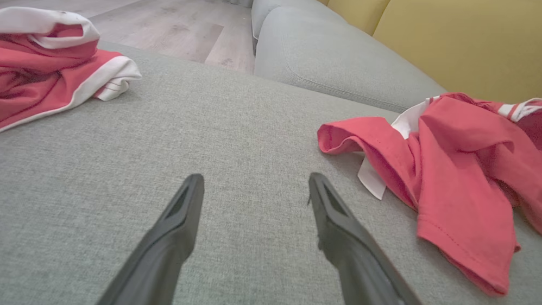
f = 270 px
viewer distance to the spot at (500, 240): 19.2 centimetres
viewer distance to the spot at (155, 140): 20.0 centimetres
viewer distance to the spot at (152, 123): 21.6 centimetres
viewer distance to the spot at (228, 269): 14.0 centimetres
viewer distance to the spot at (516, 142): 25.9 centimetres
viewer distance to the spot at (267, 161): 21.7 centimetres
